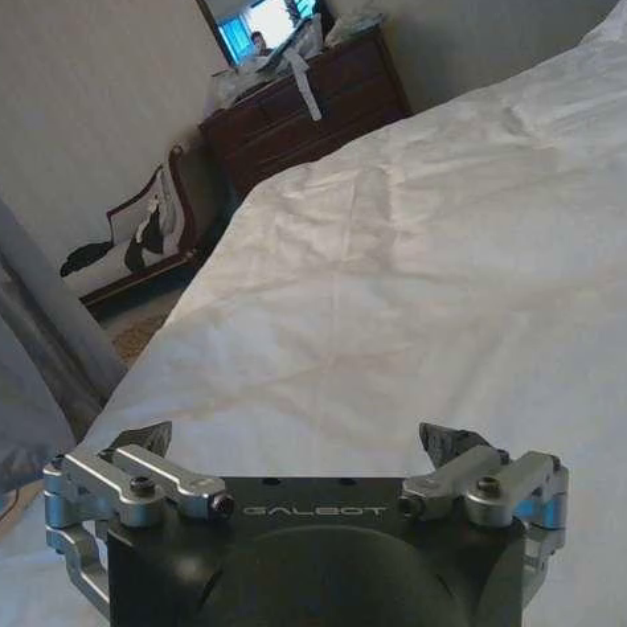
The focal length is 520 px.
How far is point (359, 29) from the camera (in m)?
2.76
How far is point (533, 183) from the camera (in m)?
0.75
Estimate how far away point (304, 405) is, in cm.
56.9
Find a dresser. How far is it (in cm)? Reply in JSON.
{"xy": [267, 134], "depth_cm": 311.5}
